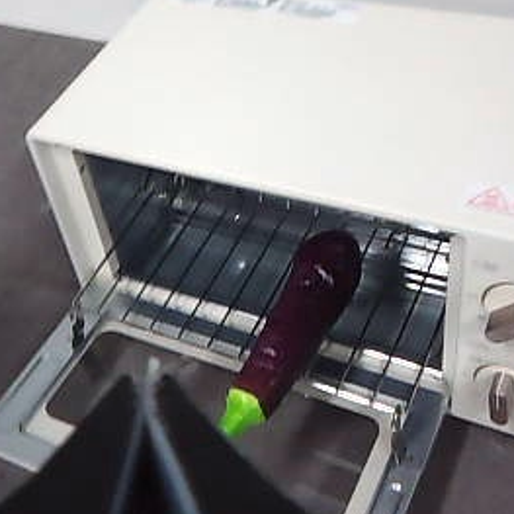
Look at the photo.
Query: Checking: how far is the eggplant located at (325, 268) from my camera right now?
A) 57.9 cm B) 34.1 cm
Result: A)
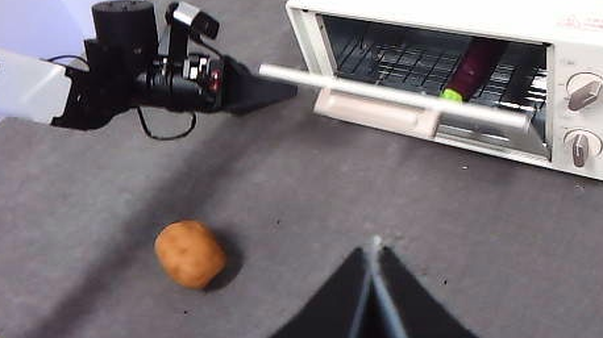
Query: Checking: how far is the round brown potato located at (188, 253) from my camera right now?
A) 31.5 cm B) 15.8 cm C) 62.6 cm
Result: C)
